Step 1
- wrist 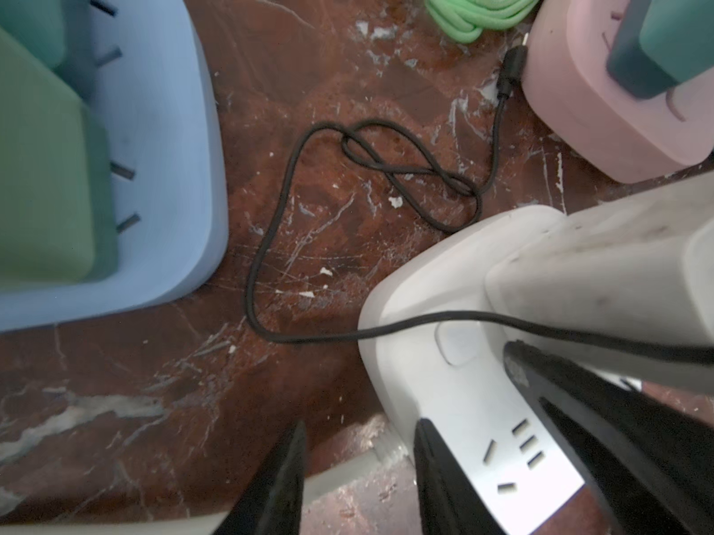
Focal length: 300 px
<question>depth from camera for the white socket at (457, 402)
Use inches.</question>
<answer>3.9 in</answer>
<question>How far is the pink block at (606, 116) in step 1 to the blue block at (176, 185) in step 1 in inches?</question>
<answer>6.7 in</answer>
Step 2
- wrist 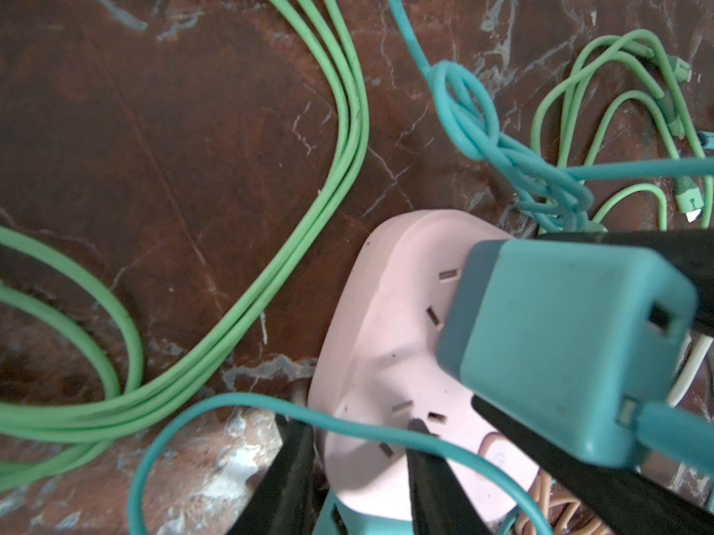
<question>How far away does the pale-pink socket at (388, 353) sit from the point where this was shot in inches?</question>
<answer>3.6 in</answer>
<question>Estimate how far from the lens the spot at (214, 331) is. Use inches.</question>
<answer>3.8 in</answer>
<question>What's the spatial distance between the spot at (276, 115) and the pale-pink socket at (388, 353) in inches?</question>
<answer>3.2 in</answer>
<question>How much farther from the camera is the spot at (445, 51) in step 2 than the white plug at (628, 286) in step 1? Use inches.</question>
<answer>2.5 in</answer>
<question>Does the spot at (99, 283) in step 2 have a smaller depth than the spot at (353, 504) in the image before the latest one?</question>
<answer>Yes</answer>
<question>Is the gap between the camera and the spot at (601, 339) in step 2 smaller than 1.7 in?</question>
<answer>No</answer>
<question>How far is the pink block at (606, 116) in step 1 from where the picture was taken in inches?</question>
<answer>5.1 in</answer>
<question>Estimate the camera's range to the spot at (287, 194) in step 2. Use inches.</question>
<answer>4.2 in</answer>
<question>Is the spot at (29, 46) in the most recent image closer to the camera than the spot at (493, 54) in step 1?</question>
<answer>Yes</answer>
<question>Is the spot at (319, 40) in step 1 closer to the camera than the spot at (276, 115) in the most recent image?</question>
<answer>No</answer>
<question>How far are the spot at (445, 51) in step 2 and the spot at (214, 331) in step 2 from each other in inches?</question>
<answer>5.2 in</answer>
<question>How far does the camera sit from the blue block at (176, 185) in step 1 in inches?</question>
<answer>3.3 in</answer>
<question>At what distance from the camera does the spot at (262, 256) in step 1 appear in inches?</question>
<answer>4.6 in</answer>
